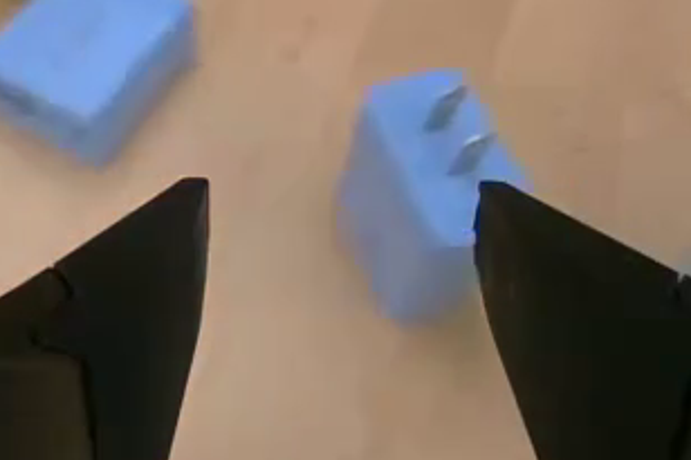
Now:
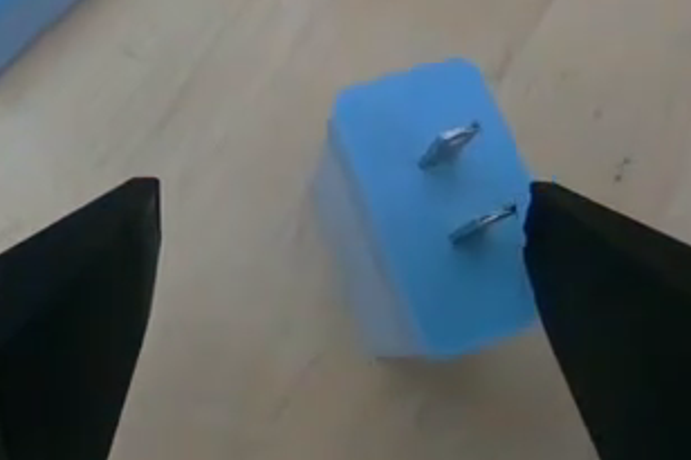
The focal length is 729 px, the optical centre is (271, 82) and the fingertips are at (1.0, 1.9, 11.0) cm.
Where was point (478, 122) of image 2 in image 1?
[464, 89]
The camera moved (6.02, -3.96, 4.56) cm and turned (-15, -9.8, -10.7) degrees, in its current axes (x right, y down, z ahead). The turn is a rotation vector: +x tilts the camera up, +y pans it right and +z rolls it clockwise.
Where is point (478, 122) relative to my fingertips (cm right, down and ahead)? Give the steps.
Match in image 1: (464, 89)
Lens distortion: small
With the camera's turn undone = (464, 89) rotated by (15, 9.8, 10.7) degrees = (626, -59)
Shift in y = -59 - 122 = -181 px
Pixels from centre = -59 - 82 = -141 px
Depth = (focal length * move down - pixels from centre * move ahead) / shift = (729 * (-3.96) - (-141) * 4.56) / (-181) = (-2886.84 - (-642.96)) / (-181) = -2243.88 / (-181) = 12.4 cm
Right of the camera = (x - centre x) * depth / focal length = (478 - 271) * 12.4 / 729 = 3.5 cm
Down from the camera = (y - centre y) * depth / focal length = (122 - 82) * 12.4 / 729 = 0.7 cm
Offset = (right, down, depth) - fingertips = (3.5, 0.7, 12.4) - (1.0, 1.9, 11.0) = (2.5, -1.2, 1.4) cm
Between the fingers? no
